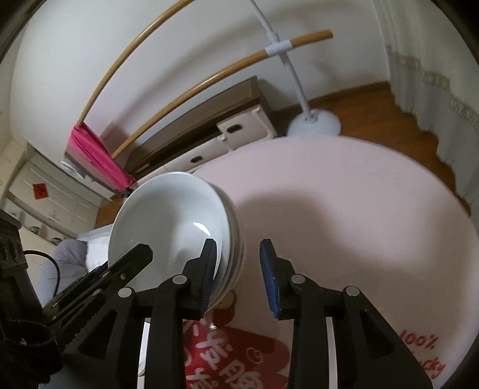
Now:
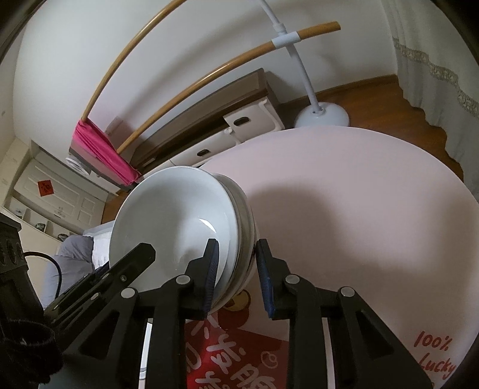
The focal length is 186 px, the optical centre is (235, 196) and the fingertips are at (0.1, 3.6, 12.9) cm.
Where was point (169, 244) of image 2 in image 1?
[165, 247]
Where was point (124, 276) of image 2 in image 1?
[124, 275]
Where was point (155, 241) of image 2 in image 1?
[151, 243]
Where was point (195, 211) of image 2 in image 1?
[190, 215]
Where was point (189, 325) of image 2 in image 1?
[184, 323]
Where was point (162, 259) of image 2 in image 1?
[157, 262]
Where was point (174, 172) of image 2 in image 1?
[170, 178]
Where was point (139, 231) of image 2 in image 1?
[136, 233]
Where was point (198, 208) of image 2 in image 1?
[193, 212]
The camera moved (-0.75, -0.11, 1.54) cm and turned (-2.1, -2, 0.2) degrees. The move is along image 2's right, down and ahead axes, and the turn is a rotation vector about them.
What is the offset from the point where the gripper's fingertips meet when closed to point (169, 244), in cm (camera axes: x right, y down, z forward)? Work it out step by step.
Same point in image 1: (165, 247)
Lens distortion: small
With the camera's turn undone = (165, 247) rotated by (2.1, 2, -0.2) degrees = (173, 239)
Parallax in y = 239 - 244 = -5 px, too small to triangulate
Estimated depth: about 17.2 cm
Right of the camera: about -6.5 cm
Down from the camera: about 4.8 cm
Offset = (right, down, depth) - fingertips = (-6.5, 4.8, 17.2) - (0.1, 3.6, 12.9) = (-6.6, 1.2, 4.3) cm
Is that point where the fingertips would close? no
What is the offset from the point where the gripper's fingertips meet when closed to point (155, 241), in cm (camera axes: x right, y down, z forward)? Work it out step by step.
Same point in image 1: (151, 243)
Lens distortion: too large to triangulate
Estimated depth: about 16.9 cm
Right of the camera: about -8.0 cm
Down from the camera: about 4.5 cm
Offset = (right, down, depth) - fingertips = (-8.0, 4.5, 16.9) - (0.1, 3.6, 12.9) = (-8.1, 0.9, 4.0) cm
Is that point where the fingertips would close? no
